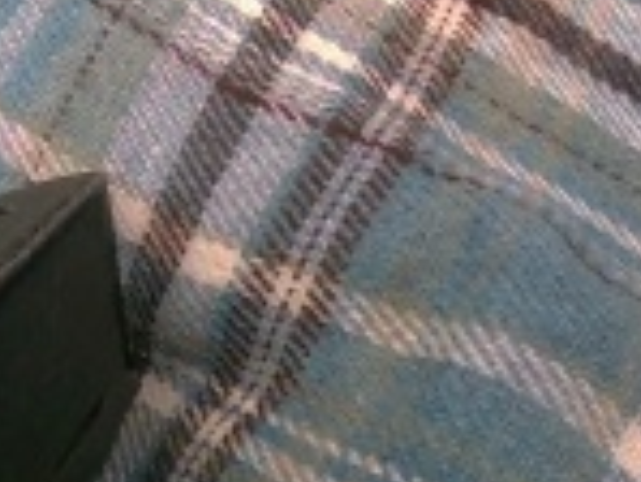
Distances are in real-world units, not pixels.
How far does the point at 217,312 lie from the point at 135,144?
0.021 m

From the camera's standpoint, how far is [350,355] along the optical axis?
98 mm

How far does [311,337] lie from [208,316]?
0.035ft

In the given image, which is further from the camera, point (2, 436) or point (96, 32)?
point (96, 32)

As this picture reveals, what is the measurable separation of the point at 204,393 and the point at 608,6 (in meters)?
0.063

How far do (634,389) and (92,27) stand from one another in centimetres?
7.2

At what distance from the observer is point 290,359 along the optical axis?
9.9cm

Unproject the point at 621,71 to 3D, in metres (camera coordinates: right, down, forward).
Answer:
(0.035, -0.020, 0.105)

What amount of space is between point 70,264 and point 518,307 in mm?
44

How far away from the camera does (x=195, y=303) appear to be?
98 millimetres

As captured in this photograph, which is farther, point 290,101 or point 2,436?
point 290,101

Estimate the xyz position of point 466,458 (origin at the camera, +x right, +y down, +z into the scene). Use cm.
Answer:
(1.5, 2.2, 9.4)

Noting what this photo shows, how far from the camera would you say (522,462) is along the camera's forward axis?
0.307 feet

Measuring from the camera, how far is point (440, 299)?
0.321ft

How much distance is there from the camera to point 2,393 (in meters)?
0.075

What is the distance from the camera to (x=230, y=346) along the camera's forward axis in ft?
0.325

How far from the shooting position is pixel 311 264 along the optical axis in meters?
0.100

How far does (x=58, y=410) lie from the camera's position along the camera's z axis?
0.082 meters

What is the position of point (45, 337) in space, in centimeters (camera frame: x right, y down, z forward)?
(-2.2, 0.8, 8.0)

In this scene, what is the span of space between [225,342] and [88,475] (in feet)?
0.060
